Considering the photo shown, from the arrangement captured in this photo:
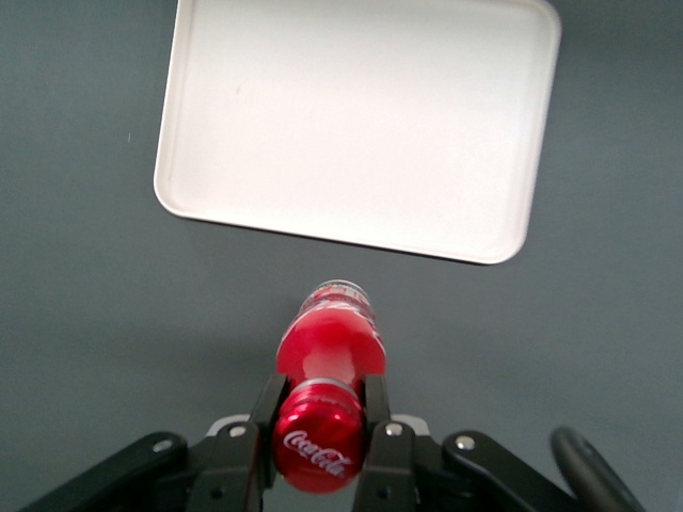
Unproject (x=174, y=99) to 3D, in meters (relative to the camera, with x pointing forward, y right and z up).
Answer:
(0.417, -0.175, 0.160)

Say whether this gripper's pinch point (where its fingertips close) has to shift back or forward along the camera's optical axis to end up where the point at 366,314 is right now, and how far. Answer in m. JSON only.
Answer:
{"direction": "forward", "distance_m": 0.059}

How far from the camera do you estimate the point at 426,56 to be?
0.411m

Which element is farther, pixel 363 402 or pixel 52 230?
pixel 52 230

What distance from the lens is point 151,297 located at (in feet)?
1.393

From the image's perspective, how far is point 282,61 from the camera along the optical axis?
1.356 feet

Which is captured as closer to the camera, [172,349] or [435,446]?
[435,446]

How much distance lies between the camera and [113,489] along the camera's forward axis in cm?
8.9

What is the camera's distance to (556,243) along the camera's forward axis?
416 mm

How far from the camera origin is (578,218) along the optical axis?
0.415 m

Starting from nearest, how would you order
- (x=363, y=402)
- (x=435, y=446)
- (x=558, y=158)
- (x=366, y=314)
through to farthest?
(x=435, y=446)
(x=363, y=402)
(x=366, y=314)
(x=558, y=158)

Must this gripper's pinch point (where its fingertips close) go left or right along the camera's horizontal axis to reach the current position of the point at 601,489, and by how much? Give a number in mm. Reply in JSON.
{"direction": "right", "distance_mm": 61}

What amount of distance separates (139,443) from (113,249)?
375mm

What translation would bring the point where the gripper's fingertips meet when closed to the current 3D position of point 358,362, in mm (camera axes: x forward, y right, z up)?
(12, 14, 10)

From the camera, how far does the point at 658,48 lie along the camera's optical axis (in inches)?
16.02

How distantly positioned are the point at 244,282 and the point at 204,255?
50 mm

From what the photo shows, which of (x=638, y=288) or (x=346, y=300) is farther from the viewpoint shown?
(x=638, y=288)

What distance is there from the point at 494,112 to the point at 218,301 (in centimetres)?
34.0

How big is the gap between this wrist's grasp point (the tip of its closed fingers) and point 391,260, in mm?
275

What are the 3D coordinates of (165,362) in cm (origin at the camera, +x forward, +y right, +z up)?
(42.7, -18.8, -11.0)

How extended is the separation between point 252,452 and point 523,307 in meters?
0.376

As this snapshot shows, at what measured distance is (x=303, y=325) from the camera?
7.05 inches

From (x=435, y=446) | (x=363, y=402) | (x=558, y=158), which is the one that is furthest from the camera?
(x=558, y=158)

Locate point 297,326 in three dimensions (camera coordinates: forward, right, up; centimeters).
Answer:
(18.1, -2.2, -3.1)

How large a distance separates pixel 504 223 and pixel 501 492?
1.197 ft

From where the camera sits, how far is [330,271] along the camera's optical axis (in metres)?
0.421

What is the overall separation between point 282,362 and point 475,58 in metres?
0.375
